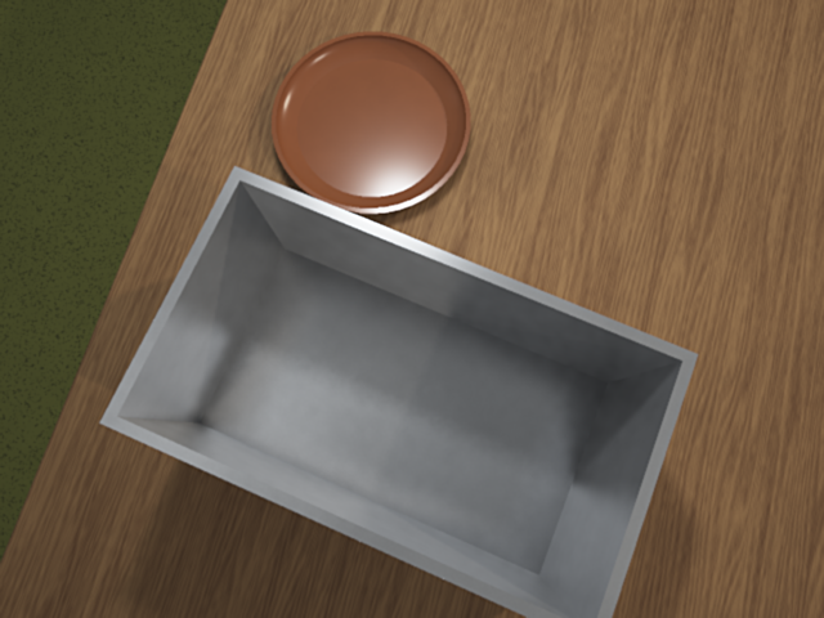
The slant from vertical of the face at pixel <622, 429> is 0 deg.
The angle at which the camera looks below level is 78 deg.
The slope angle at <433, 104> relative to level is 0 deg.
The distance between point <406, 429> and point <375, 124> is 22 centimetres.
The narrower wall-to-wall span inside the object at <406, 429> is 13 centimetres.
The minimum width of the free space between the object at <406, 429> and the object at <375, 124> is 3 centimetres.
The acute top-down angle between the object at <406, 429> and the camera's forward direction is 67 deg.
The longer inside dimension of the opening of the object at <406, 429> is 24 centimetres.
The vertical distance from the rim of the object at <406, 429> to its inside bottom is 11 centimetres.
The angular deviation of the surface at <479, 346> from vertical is 90 deg.
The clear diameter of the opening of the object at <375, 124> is 14 centimetres.
